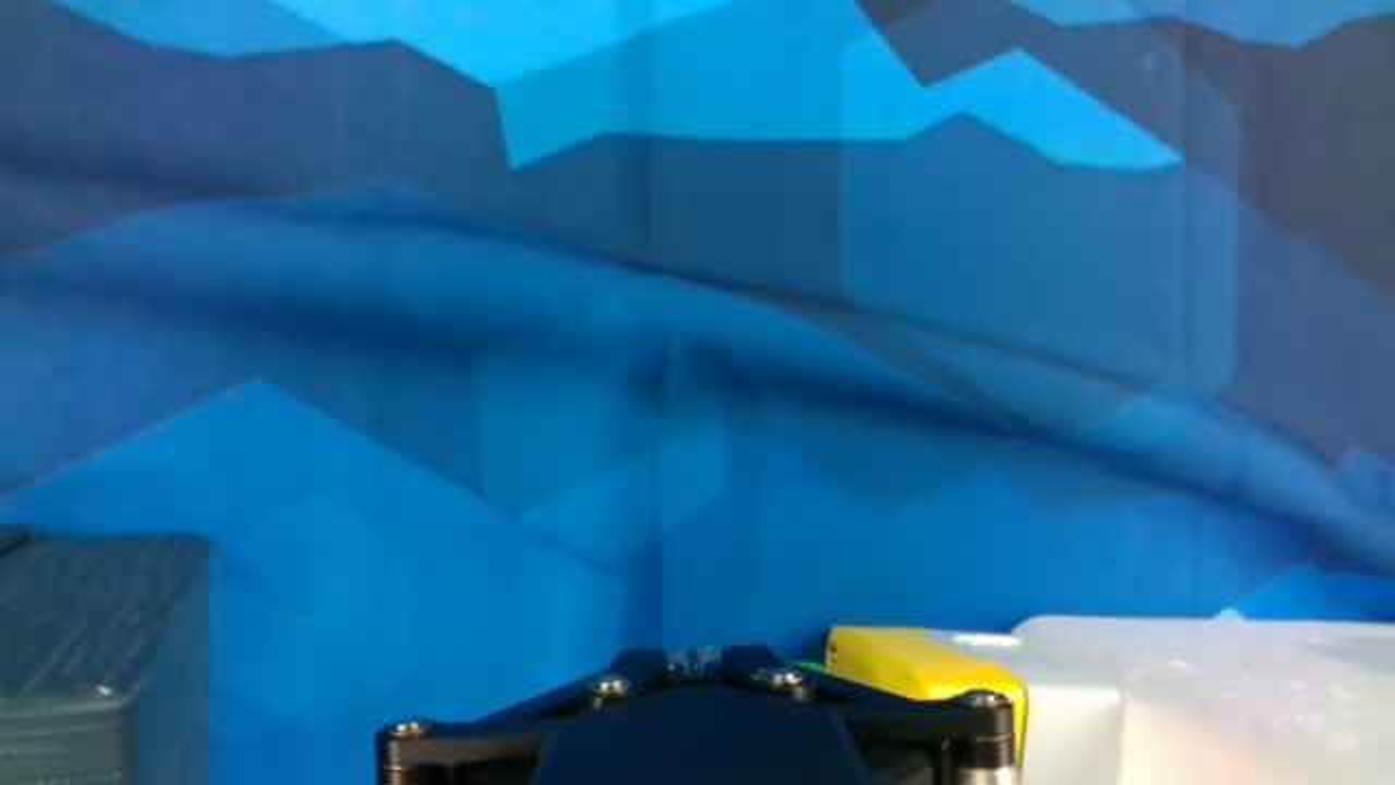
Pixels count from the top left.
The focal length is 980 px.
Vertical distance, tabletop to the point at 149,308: 0.00 metres
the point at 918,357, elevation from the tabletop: 0.02 metres
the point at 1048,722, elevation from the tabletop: 0.07 metres
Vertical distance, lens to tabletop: 0.31 metres
